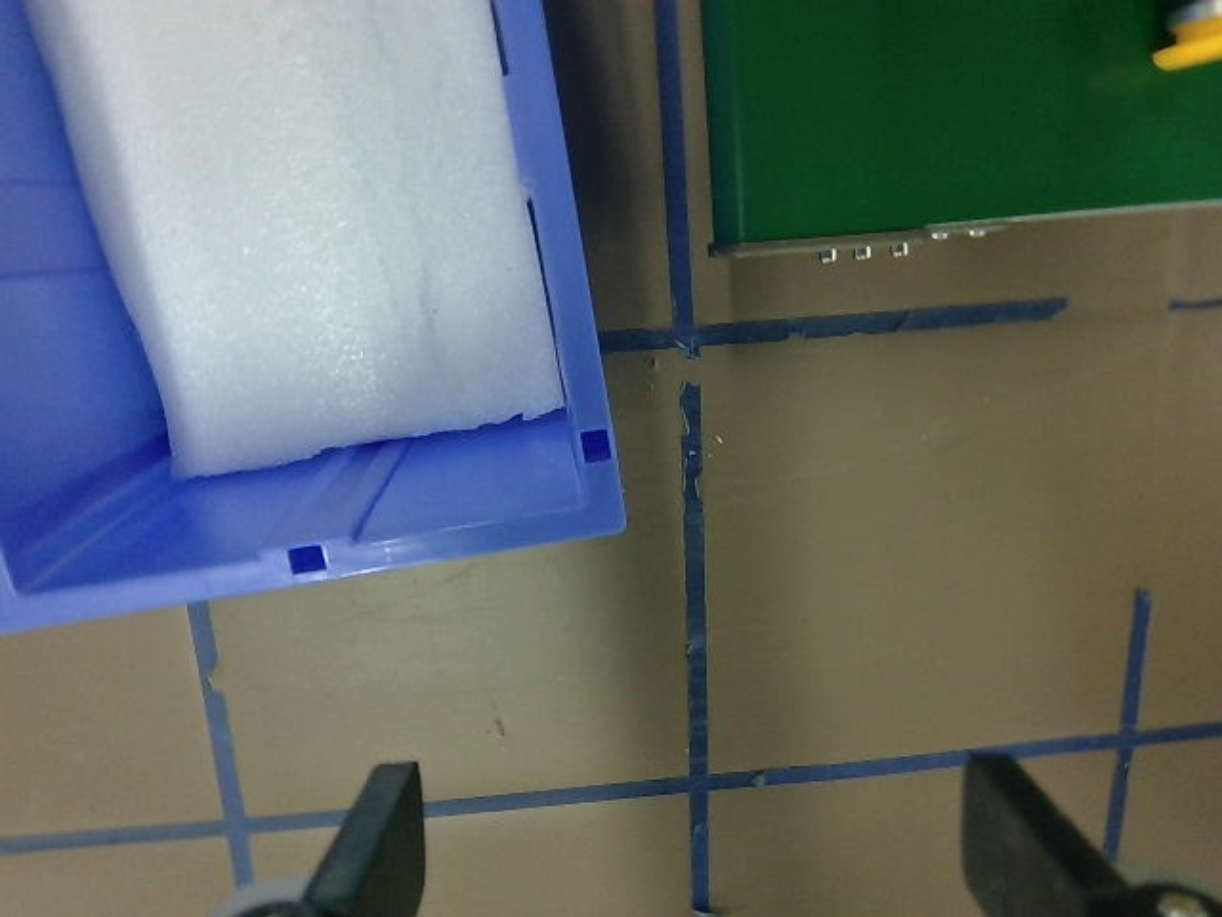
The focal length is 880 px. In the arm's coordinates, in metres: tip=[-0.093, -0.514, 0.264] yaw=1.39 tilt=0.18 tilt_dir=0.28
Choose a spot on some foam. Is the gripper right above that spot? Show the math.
Foam: pixel (298, 167)
Where the gripper would land: (621, 532)
Gap right in the image ~ -0.117 m
Gap up in the image ~ 0.120 m
Image right, in the arm's axes = (cos(yaw), sin(yaw)) = (cos(1.39), sin(1.39)) = (0.180, 0.984)
Image up, in the arm's axes = (-sin(yaw), cos(yaw)) = (-0.984, 0.180)
Move = gap right * image right + gap up * image up = -0.117 * (0.180, 0.984) + 0.120 * (-0.984, 0.180) = (-0.139, -0.094) m
Goal = tip + move = (-0.093, -0.514) + (-0.139, -0.094) = (-0.232, -0.608) m
Length of the move = sqrt((-0.139)**2 + (-0.094)**2) = 0.168 m
Lined up (within 0.02 m)? 0.168 >= 0.02, so no
